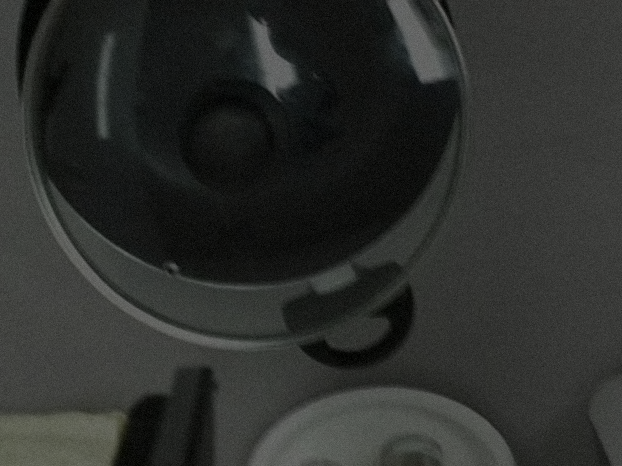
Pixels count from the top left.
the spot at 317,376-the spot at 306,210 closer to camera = the spot at 306,210
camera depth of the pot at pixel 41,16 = 45.7 centimeters
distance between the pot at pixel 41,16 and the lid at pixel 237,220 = 15.2 centimeters
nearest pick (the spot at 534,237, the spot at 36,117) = the spot at 36,117
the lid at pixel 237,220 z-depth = 49.8 centimeters
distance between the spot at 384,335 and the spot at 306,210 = 10.3 centimeters
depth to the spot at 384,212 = 49.7 centimeters
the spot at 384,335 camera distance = 53.8 centimeters
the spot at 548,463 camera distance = 71.3 centimeters
